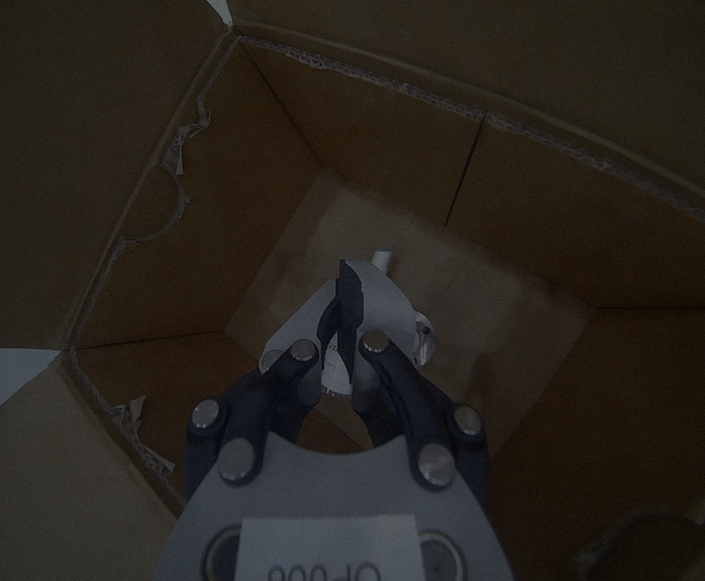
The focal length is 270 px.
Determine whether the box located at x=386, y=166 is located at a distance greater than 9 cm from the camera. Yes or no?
yes
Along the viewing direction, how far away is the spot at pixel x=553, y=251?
16.4 cm
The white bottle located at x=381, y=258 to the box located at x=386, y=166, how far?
7.9 cm
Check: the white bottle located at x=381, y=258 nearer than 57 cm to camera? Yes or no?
yes
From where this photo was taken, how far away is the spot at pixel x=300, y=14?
11.7 cm
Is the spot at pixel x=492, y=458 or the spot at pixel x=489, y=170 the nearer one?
the spot at pixel x=489, y=170
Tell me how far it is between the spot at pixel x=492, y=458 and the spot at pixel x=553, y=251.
17.9 cm
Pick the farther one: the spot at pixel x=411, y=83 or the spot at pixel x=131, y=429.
the spot at pixel x=131, y=429
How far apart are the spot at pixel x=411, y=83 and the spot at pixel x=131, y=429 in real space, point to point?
23.1 cm
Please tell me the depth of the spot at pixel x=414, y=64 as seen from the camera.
10.5 cm
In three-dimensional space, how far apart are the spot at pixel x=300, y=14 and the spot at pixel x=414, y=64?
6.3 cm
